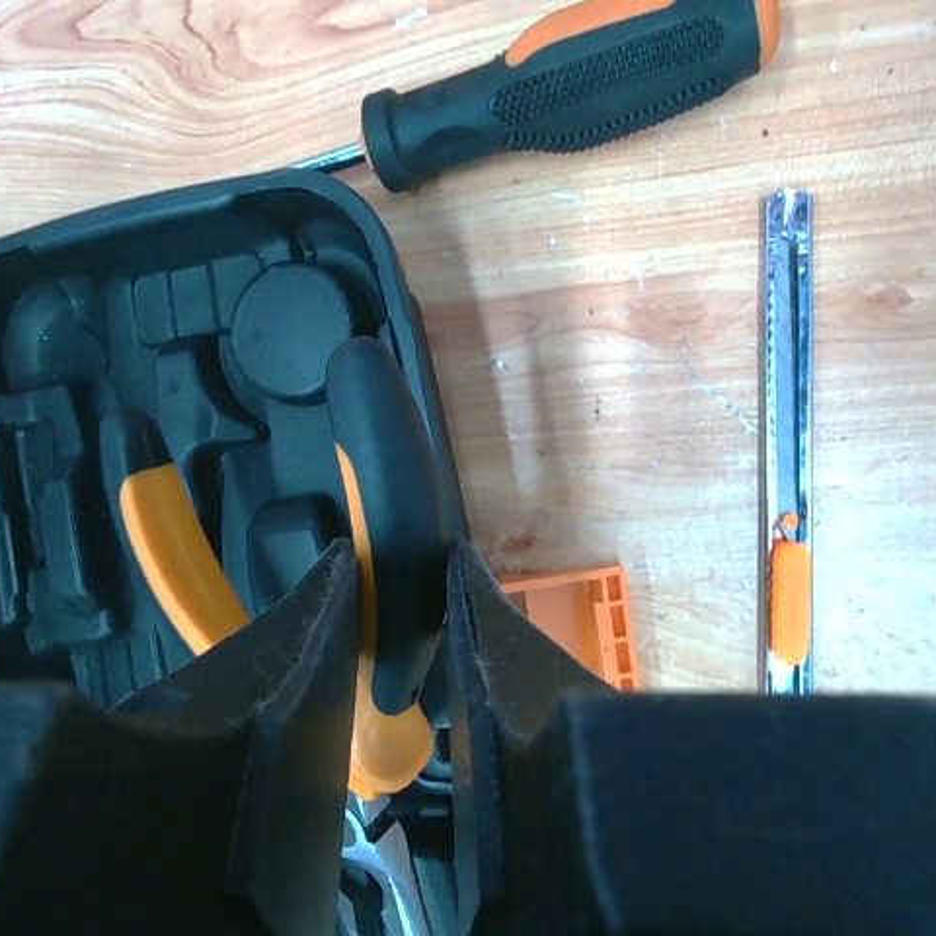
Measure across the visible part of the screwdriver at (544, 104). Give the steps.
Real size ≈ 2.7 cm
Edges: (519, 39), (563, 153)
Size in pixels = √((563 - 519)² + (153 - 39)²) = 122 px
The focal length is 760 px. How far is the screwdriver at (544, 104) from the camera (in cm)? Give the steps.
Distance = focal length × real size / size in pixels = 760 × 2.7 / 122 = 16.8 cm
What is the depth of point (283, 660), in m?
0.09
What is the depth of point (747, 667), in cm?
18.8
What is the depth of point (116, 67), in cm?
23.2
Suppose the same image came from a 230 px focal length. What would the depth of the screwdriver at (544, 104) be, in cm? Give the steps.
Distance = focal length × real size / size in pixels = 230 × 2.7 / 122 = 5.1 cm
